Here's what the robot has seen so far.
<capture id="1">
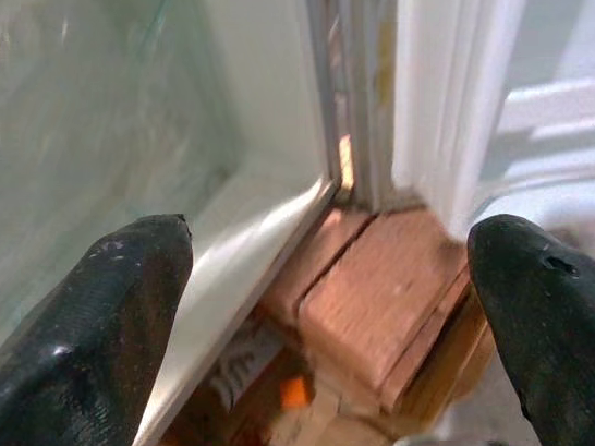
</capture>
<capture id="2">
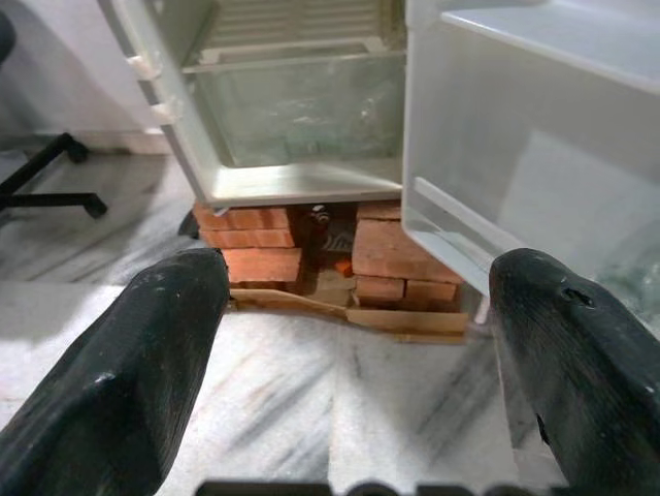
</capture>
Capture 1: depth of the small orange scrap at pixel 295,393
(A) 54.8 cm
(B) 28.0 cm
A

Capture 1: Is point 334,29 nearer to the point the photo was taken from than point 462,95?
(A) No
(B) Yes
A

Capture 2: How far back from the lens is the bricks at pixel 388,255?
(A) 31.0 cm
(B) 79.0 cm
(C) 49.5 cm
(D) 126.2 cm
B

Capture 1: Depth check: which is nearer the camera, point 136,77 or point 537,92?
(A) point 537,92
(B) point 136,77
A

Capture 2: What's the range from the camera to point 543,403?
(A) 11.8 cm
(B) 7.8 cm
B

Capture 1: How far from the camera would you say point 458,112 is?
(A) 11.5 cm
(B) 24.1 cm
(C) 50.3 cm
B

